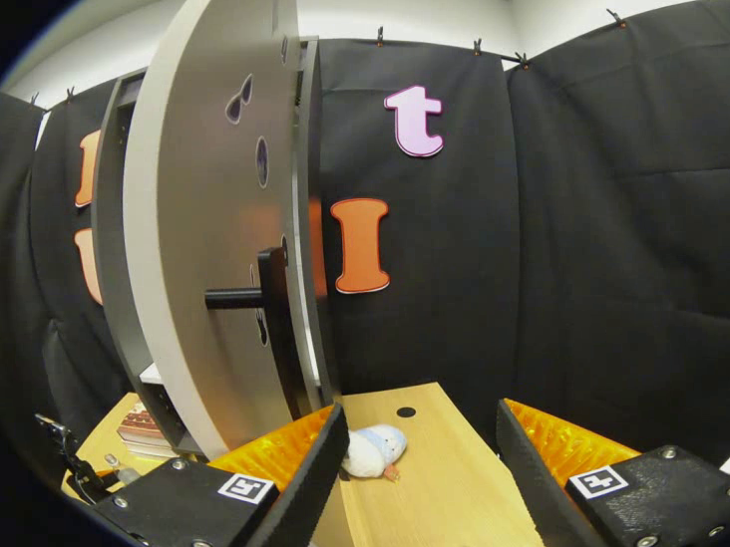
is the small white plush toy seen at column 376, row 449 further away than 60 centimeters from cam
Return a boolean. false
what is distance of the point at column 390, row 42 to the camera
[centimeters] 31.4
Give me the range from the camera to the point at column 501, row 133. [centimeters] 35.6
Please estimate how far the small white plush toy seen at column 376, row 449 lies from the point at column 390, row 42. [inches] 20.5
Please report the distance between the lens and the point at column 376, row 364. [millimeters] 401
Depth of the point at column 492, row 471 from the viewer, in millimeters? 204
